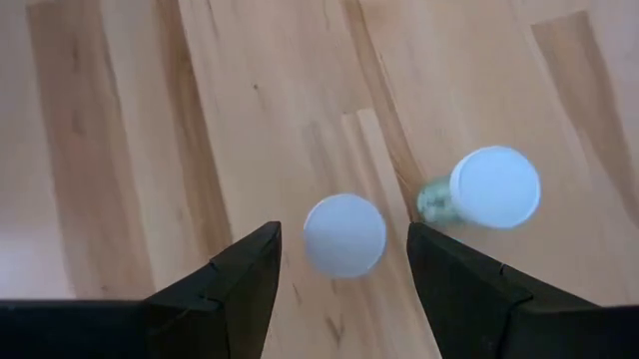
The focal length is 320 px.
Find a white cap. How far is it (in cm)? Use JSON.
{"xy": [344, 225], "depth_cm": 10.1}
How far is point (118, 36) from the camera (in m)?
0.182
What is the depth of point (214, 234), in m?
0.163
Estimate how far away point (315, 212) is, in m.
0.103
